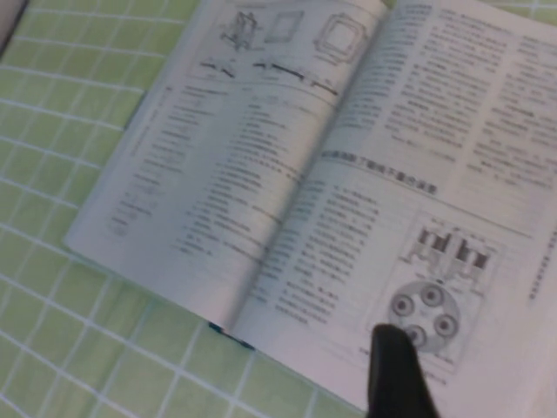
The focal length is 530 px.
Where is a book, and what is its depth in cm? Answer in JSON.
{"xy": [332, 169], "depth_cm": 33.7}
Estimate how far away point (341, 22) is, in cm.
39.4
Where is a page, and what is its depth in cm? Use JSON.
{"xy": [180, 217], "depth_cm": 37.8}
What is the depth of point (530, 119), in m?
0.32
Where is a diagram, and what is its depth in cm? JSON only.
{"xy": [341, 38], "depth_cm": 38.9}
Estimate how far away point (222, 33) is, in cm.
45.0
